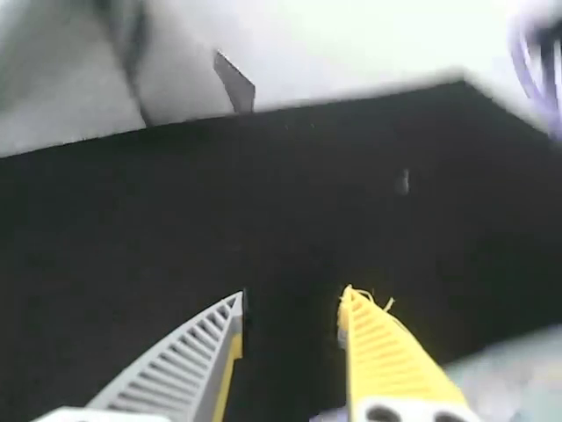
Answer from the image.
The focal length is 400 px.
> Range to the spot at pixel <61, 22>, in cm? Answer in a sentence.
The spot at pixel <61, 22> appears at a camera distance of 35.4 centimetres.
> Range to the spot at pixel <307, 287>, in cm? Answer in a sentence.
The spot at pixel <307, 287> appears at a camera distance of 30.0 centimetres.
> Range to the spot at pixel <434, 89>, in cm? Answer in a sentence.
The spot at pixel <434, 89> appears at a camera distance of 51.8 centimetres.
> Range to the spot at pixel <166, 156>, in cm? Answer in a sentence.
The spot at pixel <166, 156> appears at a camera distance of 37.8 centimetres.
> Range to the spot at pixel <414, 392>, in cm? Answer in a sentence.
The spot at pixel <414, 392> appears at a camera distance of 8.2 centimetres.
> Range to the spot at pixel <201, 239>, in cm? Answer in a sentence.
The spot at pixel <201, 239> appears at a camera distance of 31.8 centimetres.
